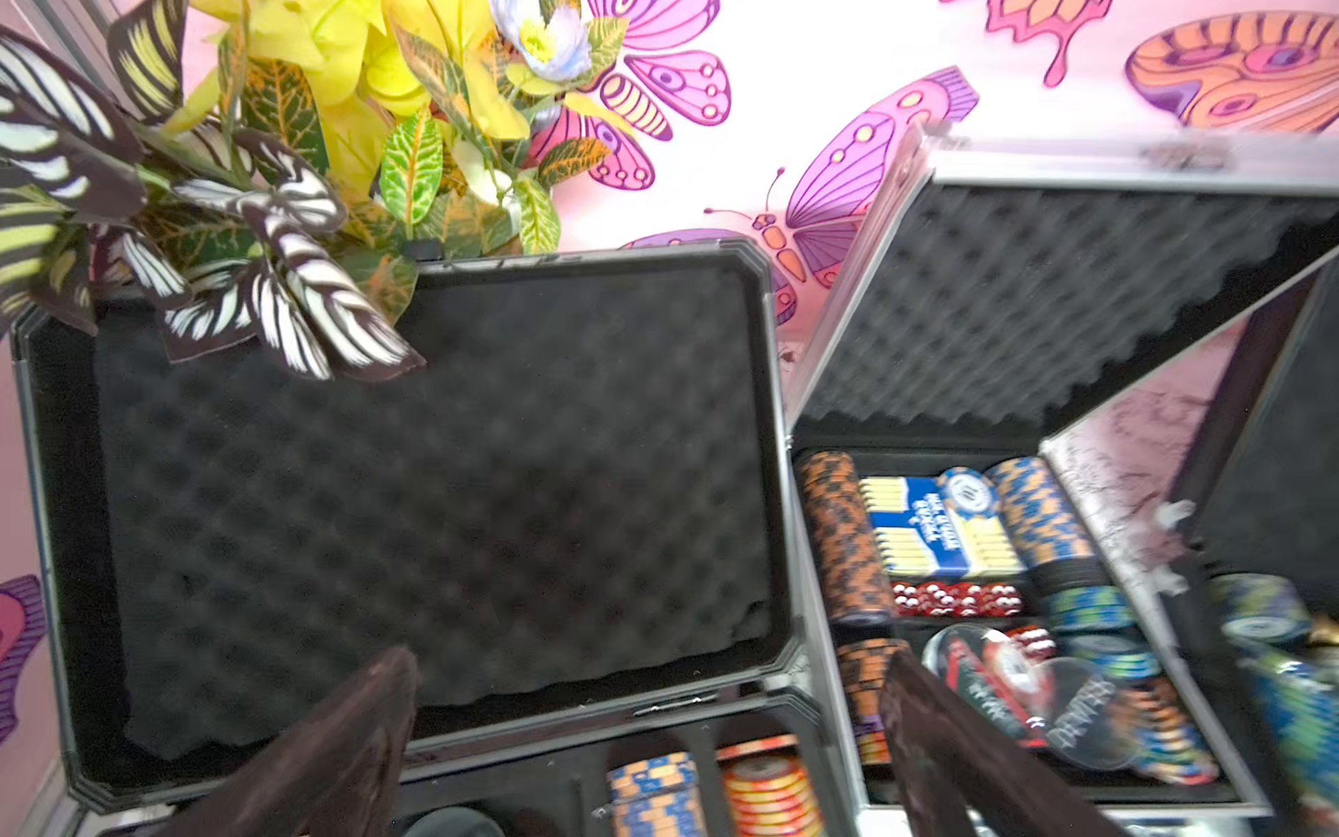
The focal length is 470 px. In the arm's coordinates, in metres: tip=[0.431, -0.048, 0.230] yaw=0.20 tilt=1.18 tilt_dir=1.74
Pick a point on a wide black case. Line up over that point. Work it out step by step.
Wide black case: pixel (527, 510)
Spot straight below the gripper: (627, 766)
Error right in the picture ~ -0.053 m
Error up in the picture ~ 0.095 m
Picture right, in the arm's axes = (cos(yaw), sin(yaw)) = (cos(0.20), sin(0.20)) = (0.980, 0.199)
Picture up, in the arm's axes = (-sin(yaw), cos(yaw)) = (-0.199, 0.980)
Move = error right * picture right + error up * picture up = -0.053 * (0.980, 0.199) + 0.095 * (-0.199, 0.980) = (-0.071, 0.083) m
New position = tip + move = (0.431, -0.048) + (-0.071, 0.083) = (0.360, 0.035) m
Length of the move = sqrt((-0.071)**2 + 0.083**2) = 0.109 m
Already lined up (within 0.02 m)? 0.109 >= 0.02, so no
